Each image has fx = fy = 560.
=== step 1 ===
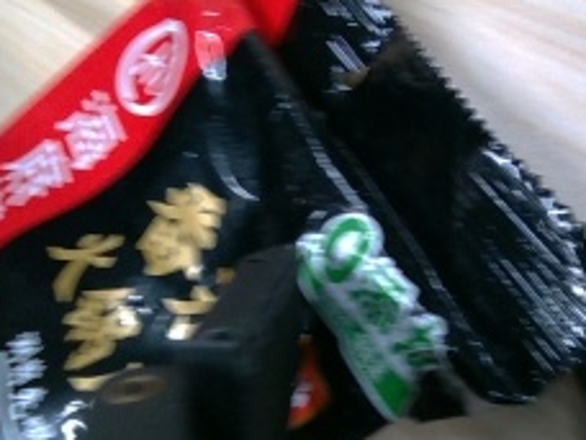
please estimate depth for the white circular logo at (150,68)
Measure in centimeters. 15.8 cm
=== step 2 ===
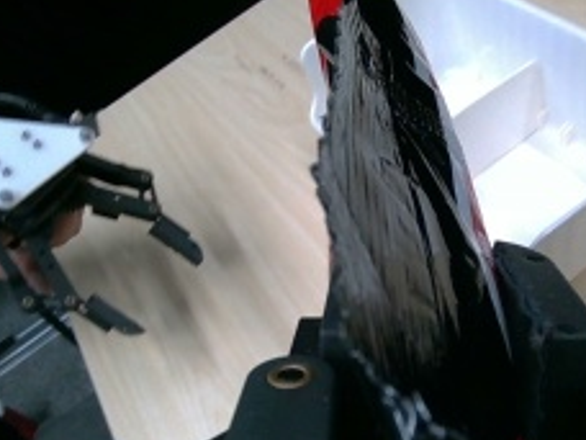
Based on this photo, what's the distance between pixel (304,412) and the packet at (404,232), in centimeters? 2.8 cm
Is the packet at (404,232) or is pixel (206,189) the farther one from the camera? Pixel (206,189)
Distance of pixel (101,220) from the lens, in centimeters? 54.0 cm
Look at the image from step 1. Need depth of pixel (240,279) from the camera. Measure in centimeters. 8.6 cm
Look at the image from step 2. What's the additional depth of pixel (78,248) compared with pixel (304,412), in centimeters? 46.6 cm
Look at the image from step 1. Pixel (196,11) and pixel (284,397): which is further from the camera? Pixel (196,11)
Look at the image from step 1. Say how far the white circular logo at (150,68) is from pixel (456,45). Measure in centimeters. 8.1 cm
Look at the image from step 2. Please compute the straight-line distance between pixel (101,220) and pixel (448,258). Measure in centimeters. 50.1 cm
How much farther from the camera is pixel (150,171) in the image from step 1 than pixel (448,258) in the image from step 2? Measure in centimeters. 7.2 cm
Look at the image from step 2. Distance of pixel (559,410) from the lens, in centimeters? 6.8 cm
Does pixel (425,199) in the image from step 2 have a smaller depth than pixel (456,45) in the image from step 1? Yes
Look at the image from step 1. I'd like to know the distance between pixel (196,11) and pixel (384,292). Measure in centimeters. 9.6 cm
